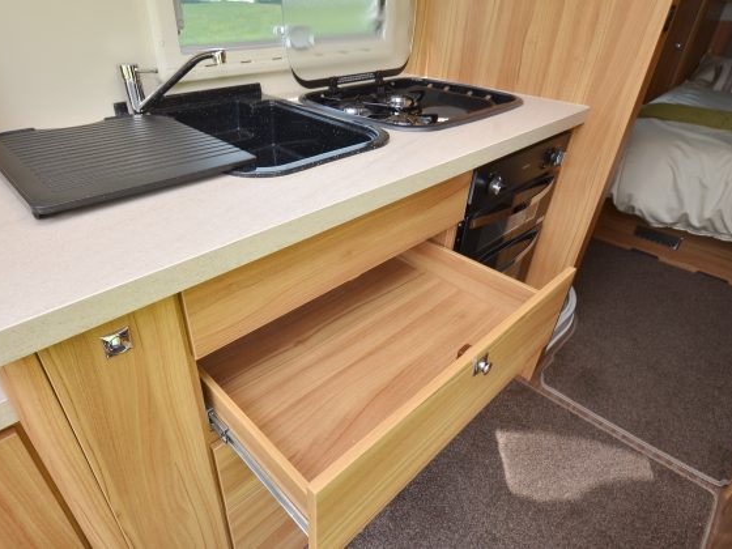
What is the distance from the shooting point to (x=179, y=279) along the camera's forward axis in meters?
0.47

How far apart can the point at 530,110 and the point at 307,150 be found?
587mm

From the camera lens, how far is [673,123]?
2.28 metres

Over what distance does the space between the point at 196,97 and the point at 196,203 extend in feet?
1.80

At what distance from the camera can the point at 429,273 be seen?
109cm

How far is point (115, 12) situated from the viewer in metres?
0.88

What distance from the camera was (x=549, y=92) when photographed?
4.18 ft

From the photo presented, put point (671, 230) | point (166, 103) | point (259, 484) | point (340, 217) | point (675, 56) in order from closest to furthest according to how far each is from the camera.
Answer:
point (340, 217) < point (259, 484) < point (166, 103) < point (671, 230) < point (675, 56)

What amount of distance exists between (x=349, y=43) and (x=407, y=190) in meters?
0.83

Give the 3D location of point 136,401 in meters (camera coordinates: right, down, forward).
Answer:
(-0.29, 0.16, 0.53)

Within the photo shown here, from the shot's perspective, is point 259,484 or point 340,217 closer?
point 340,217

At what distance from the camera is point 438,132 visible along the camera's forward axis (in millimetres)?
944

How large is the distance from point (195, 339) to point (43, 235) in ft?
0.71

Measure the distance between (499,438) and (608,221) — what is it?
5.34 ft

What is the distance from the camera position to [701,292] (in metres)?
2.16

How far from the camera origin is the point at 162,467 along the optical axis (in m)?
0.60

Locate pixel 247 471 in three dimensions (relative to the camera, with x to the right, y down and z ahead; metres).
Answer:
(-0.20, 0.34, 0.74)

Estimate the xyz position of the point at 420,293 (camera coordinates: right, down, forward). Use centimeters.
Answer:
(12, 4, 103)

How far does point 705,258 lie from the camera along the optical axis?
2.26 metres

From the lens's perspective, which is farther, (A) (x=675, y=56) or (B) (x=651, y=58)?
(A) (x=675, y=56)

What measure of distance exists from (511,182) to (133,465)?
96 centimetres

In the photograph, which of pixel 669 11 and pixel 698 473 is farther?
pixel 698 473

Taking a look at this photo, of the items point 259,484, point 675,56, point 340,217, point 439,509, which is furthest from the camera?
point 675,56
